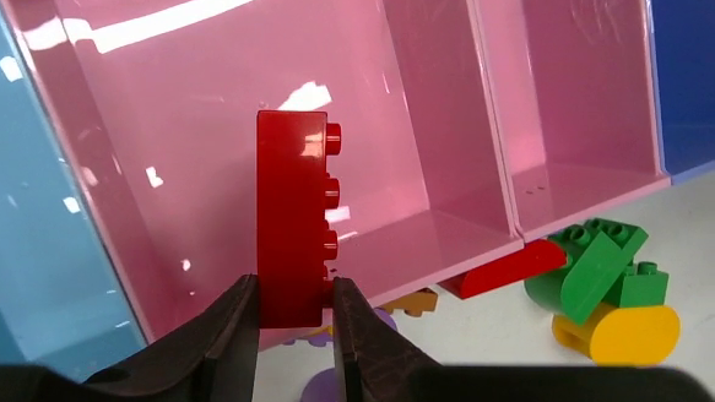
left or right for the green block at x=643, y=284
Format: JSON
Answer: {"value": "right"}
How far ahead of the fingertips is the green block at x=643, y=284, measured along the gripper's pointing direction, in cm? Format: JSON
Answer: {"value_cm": 6.9}
